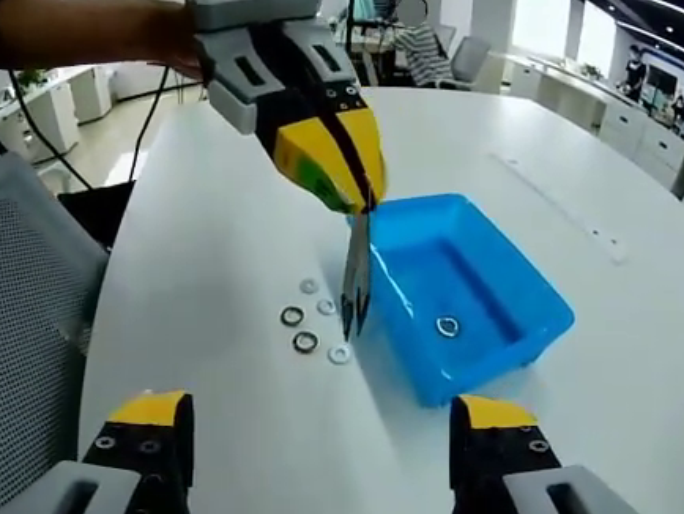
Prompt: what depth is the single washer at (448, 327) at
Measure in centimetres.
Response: 25.0

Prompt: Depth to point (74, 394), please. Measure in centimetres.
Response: 19.6

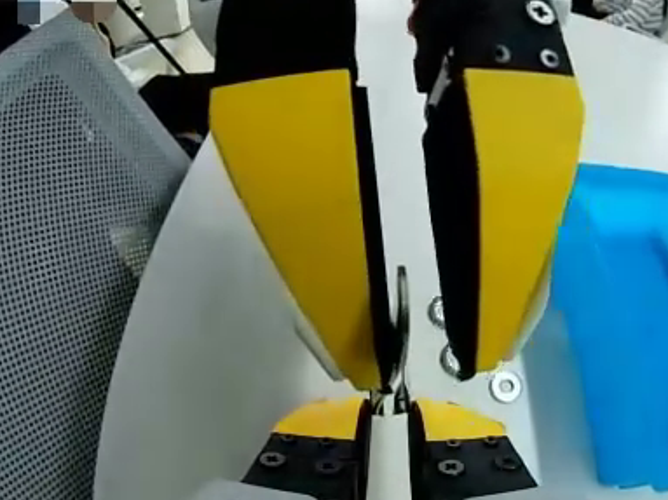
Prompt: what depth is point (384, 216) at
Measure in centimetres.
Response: 21.9

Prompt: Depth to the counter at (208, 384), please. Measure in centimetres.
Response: 16.4

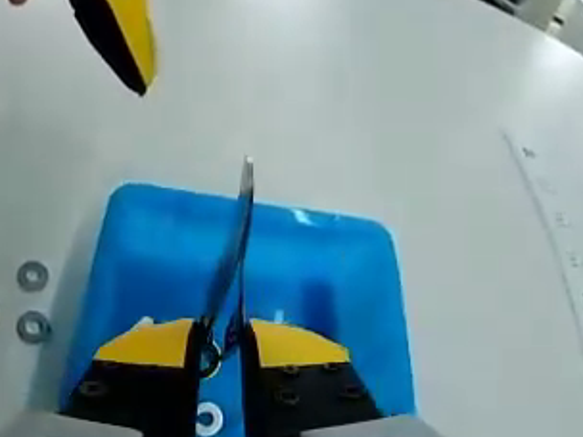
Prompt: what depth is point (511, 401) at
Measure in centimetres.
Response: 21.1

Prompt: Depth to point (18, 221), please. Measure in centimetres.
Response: 17.7

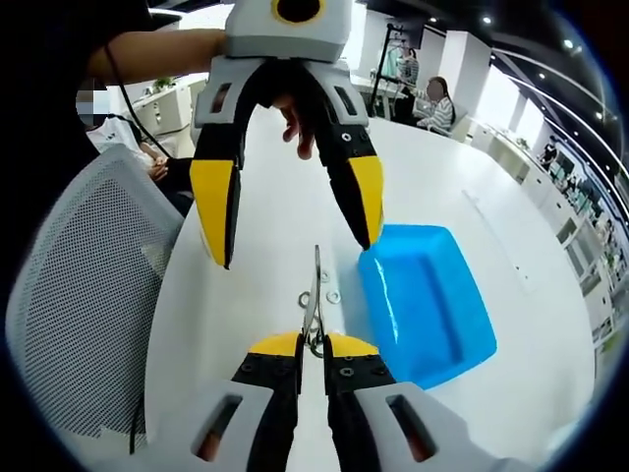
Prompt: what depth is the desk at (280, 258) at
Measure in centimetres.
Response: 24.2

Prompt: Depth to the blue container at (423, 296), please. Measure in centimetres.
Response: 22.0

